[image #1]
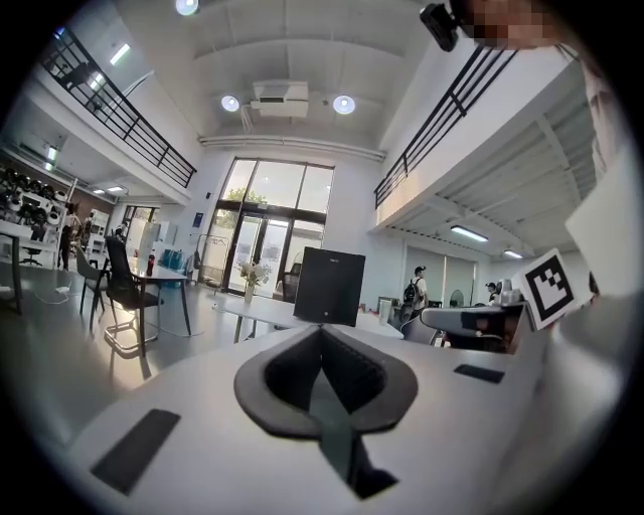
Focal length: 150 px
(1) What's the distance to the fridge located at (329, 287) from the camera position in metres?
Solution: 0.96 meters
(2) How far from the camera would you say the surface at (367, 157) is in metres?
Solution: 4.19 meters
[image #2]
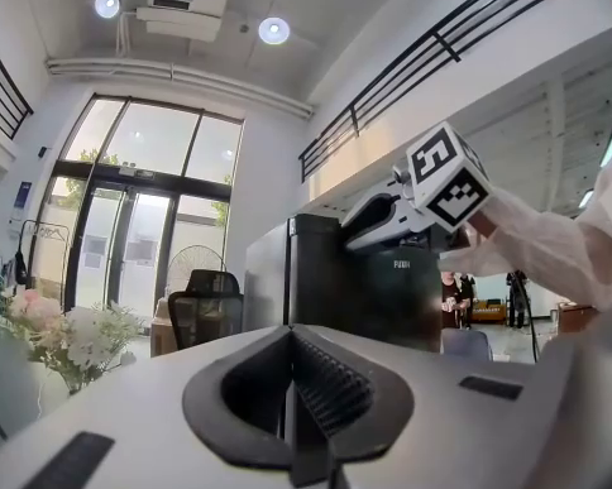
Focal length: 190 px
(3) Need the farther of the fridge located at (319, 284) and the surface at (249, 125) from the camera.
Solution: the surface at (249, 125)
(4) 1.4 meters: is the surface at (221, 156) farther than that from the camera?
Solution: yes
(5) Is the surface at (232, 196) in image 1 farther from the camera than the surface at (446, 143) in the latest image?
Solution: yes
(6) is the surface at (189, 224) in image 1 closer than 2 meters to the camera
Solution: no
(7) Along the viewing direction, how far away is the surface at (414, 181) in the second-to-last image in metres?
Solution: 2.05 meters
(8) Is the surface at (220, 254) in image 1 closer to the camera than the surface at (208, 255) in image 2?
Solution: no
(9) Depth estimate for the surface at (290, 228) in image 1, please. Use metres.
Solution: 4.27 meters
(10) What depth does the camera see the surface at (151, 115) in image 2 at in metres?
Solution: 2.66 meters
